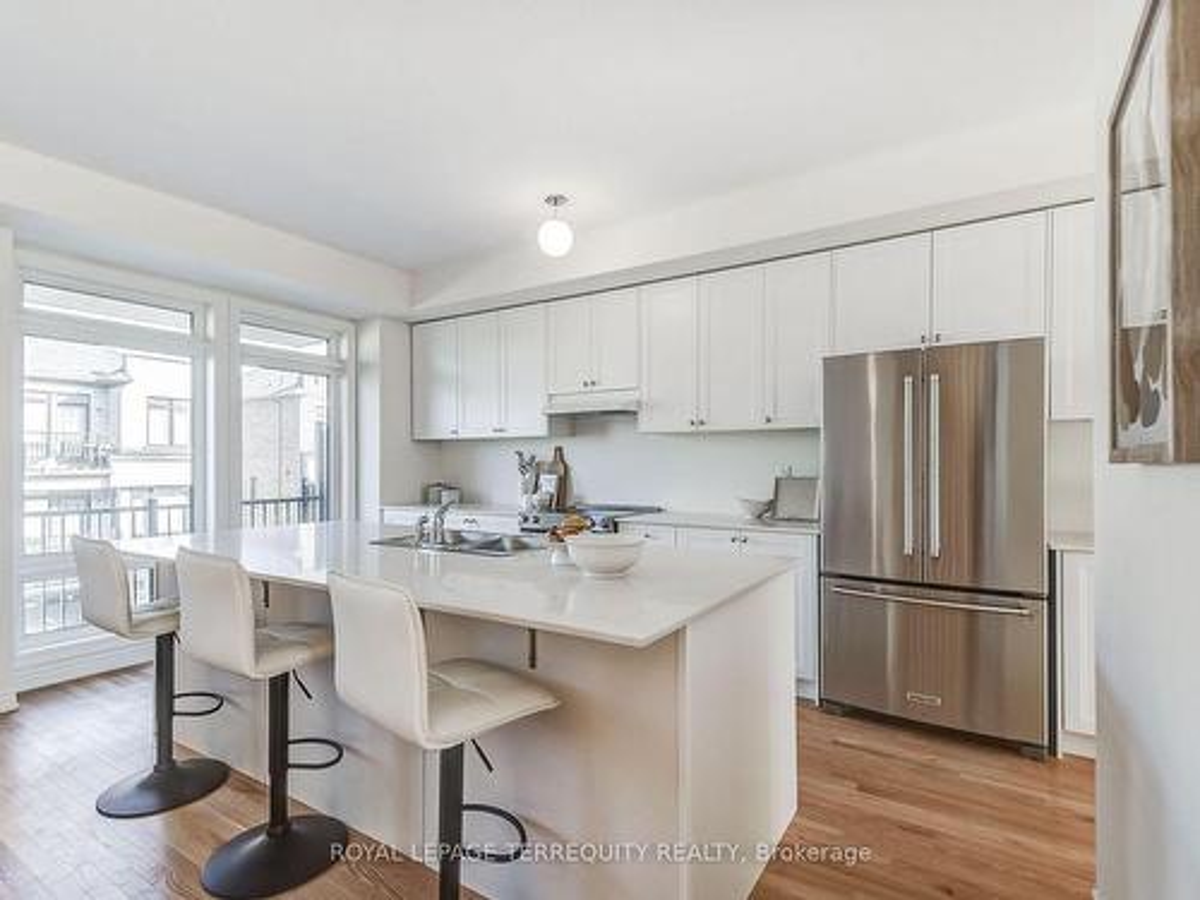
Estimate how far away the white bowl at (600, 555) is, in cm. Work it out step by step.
Edge pixels: (564, 542), (644, 545)
Real span: about 23.5 cm
Span in pixels = sqrt((644 - 564)^2 + (545 - 542)^2) = 80 px
Focal length: about 650 px
Depth = focal length * real span / span in pixels = 650 * 23.5 / 80 = 190.9 cm
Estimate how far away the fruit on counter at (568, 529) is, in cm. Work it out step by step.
Edge pixels: (549, 536), (590, 518)
Real span: about 15.4 cm
Span in pixels = sqrt((590 - 549)^2 + (536 - 518)^2) = 45 px
Depth = focal length * real span / span in pixels = 650 * 15.4 / 45 = 222.4 cm
